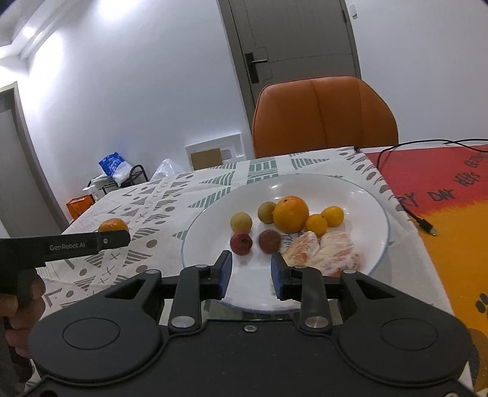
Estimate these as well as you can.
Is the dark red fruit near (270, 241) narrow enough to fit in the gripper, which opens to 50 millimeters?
Yes.
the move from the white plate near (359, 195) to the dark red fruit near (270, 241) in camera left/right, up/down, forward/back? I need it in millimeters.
left 102, down 47 and back 6
